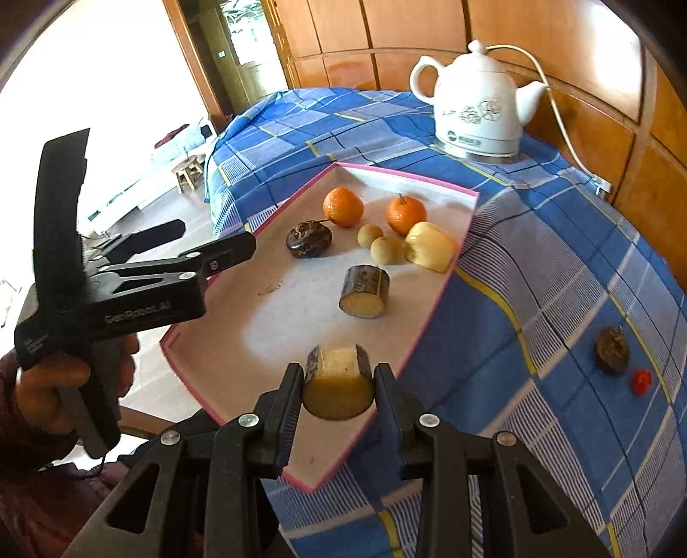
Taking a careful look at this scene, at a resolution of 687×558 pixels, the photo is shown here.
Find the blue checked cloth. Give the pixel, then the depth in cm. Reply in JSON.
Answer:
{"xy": [558, 266], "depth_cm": 20.2}

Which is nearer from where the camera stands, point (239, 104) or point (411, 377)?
point (411, 377)

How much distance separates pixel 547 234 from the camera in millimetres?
223

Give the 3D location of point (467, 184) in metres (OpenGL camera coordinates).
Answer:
(0.169, 0.151, -0.291)

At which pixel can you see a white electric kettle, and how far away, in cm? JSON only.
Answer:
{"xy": [477, 107], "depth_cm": 25.5}

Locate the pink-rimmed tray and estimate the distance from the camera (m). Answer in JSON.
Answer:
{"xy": [408, 180], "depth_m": 0.276}

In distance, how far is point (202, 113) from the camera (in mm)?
1853

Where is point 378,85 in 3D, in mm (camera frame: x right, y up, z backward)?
(133, 712, -653)

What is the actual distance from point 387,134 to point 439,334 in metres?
0.40

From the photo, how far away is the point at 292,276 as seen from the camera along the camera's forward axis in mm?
252

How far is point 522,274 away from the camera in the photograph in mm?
196

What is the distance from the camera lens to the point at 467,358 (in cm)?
16.9

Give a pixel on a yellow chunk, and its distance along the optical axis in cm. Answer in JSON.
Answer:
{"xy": [432, 247], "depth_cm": 21.0}

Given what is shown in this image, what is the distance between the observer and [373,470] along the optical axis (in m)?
0.15

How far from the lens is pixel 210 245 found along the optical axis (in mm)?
132

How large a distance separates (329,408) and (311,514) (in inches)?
4.17

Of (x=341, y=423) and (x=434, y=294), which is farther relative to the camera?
(x=434, y=294)

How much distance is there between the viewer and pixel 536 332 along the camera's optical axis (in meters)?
0.17

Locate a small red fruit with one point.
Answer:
(641, 382)

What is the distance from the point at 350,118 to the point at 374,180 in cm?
33.9

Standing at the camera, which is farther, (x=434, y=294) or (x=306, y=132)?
(x=306, y=132)

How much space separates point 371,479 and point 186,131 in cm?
244.4

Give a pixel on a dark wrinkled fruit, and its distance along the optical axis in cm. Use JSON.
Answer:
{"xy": [308, 239], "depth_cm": 24.0}
